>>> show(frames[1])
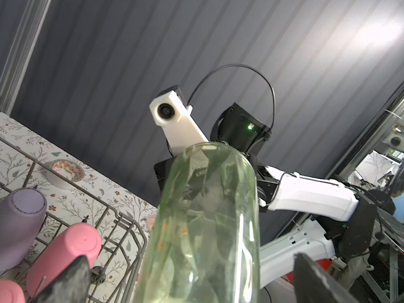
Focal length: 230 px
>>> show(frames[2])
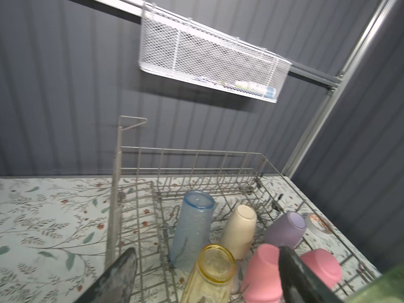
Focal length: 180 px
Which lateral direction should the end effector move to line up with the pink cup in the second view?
right
